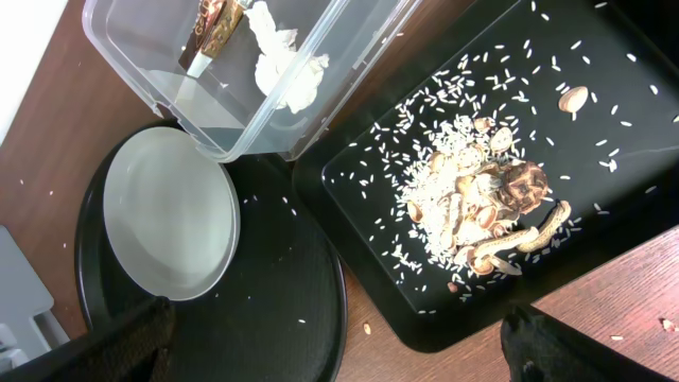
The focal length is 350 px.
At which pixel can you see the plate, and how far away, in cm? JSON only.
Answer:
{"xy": [170, 228], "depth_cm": 38.8}

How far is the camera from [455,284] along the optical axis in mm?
285

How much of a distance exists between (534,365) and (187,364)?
42.3 centimetres

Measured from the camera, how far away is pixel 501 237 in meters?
0.265

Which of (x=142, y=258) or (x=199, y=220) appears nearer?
(x=199, y=220)

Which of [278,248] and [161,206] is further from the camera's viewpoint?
[161,206]

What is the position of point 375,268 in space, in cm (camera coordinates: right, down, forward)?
(3.4, 6.9, 30.2)

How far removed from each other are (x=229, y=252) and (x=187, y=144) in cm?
12.1

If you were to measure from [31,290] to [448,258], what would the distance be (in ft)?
1.835

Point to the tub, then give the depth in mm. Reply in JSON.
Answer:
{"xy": [318, 32], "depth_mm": 208}

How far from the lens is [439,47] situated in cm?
26.9

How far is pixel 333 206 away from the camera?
31.5 cm

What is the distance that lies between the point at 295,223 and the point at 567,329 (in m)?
0.274

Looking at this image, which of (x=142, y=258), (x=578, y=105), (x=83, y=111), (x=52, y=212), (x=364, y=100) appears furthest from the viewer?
(x=52, y=212)

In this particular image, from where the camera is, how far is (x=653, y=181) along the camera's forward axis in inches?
9.14

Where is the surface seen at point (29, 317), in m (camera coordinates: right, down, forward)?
(-0.408, 0.170, 0.453)

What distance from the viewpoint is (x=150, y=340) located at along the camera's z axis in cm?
8.3

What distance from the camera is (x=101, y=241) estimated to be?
0.430m

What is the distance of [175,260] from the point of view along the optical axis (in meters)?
0.389
